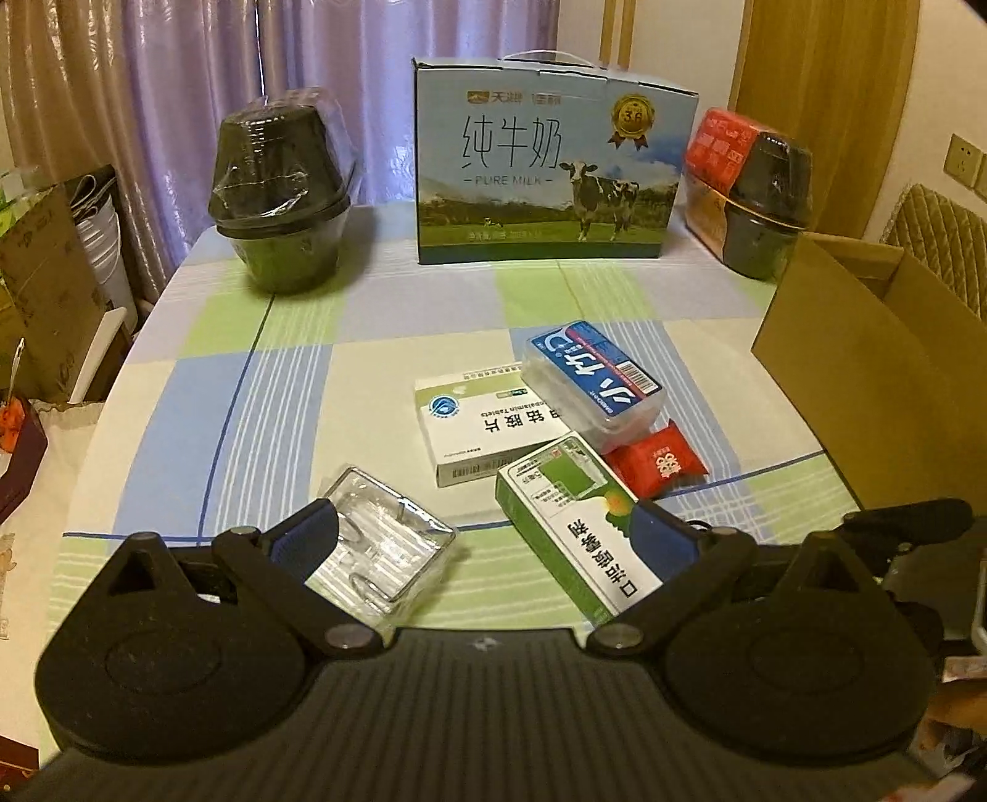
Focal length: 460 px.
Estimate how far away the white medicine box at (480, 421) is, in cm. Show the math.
Physical size ≈ 7.9 cm
Endpoints: (423, 436), (546, 405)
Size in the image = √((546 − 423)² + (436 − 405)²) = 127 px
Depth = focal length × physical size ÷ size in the image = 460 × 7.9 ÷ 127 = 28.6 cm
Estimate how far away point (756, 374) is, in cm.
36.3
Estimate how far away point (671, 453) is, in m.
0.273
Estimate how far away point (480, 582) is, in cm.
23.4
